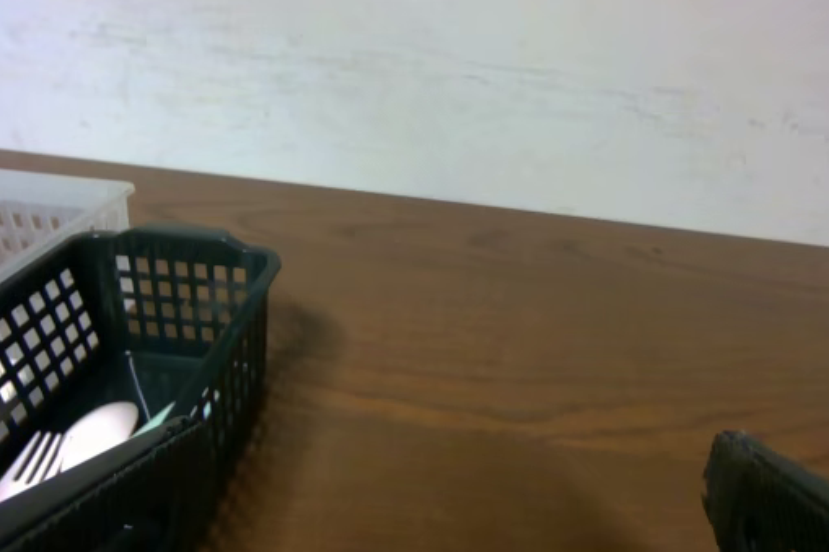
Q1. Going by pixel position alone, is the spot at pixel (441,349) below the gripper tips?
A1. No.

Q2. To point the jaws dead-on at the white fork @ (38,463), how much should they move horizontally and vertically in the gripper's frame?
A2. In the end effector's frame, pointing the fingers straight at the white fork @ (38,463) calls for a shift of 213 mm left and 128 mm down.

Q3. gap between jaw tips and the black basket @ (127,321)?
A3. The fingertips are 323 mm from the black basket @ (127,321).

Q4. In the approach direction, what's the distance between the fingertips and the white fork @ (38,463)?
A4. Roughly 129 mm.

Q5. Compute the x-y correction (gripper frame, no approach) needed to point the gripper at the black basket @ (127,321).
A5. The in-plane displacement from the gripper axis to the black basket @ (127,321) amounts to 212 mm left and 98 mm down.

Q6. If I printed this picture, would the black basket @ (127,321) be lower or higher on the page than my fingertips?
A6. The black basket @ (127,321) is higher in the picture.

